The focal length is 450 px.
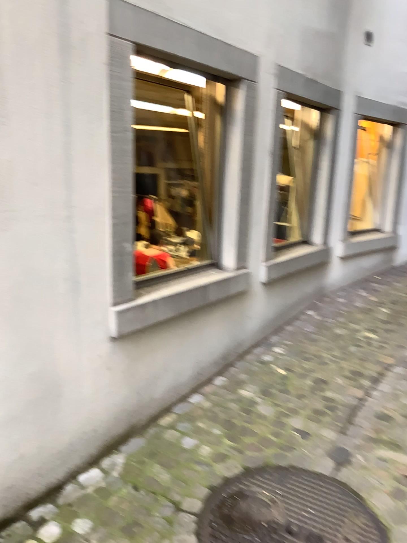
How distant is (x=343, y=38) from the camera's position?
11.7 feet

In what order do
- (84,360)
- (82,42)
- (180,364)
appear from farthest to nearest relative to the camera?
(180,364), (84,360), (82,42)

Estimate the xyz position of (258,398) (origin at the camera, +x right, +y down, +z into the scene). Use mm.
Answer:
(330, 785, 2670)

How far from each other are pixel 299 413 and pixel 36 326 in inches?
60.4

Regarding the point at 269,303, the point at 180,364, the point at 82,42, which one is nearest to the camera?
the point at 82,42

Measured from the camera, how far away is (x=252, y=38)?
257cm

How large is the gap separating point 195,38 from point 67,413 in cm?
184

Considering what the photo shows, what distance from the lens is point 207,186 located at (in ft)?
10.2

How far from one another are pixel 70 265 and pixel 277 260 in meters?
1.75

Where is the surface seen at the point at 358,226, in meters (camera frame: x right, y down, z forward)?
(1.48, -0.37, 4.30)

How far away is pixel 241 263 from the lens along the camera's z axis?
115 inches

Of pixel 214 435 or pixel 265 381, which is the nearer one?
pixel 214 435

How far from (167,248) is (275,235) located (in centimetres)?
153

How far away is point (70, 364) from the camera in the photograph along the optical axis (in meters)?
1.90

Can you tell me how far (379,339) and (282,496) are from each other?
1839 mm

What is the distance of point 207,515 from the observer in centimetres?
185

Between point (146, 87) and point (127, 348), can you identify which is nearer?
point (127, 348)

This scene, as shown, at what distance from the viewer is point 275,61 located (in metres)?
2.79

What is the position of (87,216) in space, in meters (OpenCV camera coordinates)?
(-0.48, -0.20, 1.87)

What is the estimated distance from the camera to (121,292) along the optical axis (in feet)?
6.80

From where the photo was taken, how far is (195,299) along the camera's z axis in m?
2.48

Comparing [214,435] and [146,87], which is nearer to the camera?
[214,435]

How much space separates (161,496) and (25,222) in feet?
4.17
